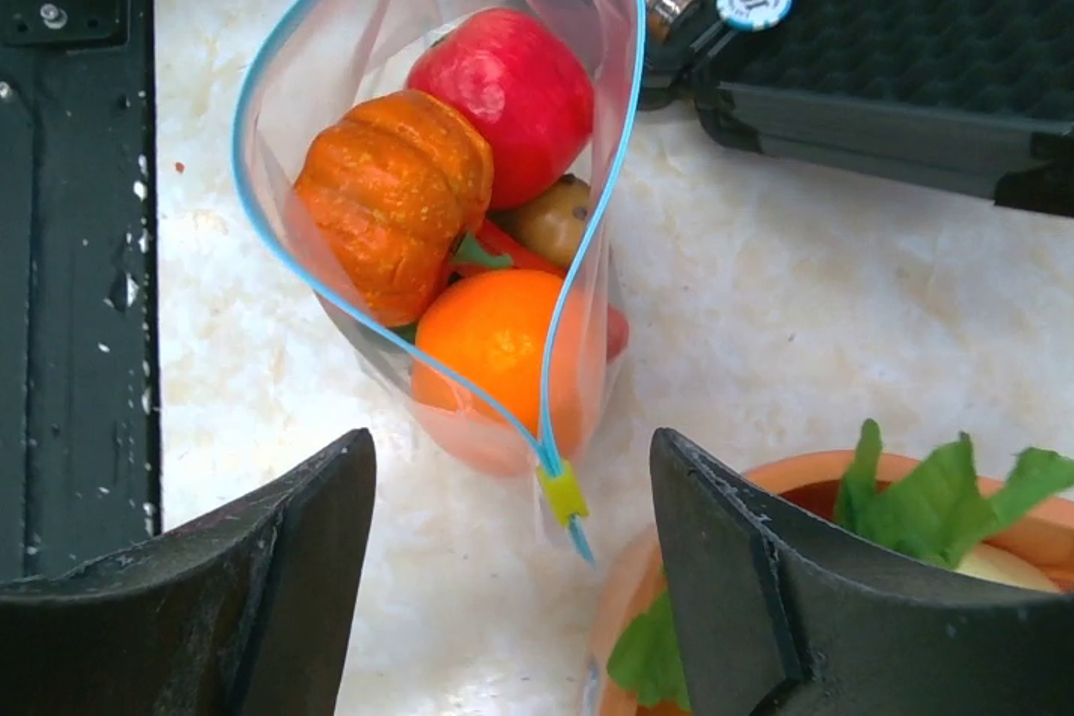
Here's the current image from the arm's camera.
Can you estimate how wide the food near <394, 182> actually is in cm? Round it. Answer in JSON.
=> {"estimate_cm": 5}
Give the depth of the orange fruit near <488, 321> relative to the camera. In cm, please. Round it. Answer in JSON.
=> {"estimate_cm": 21}
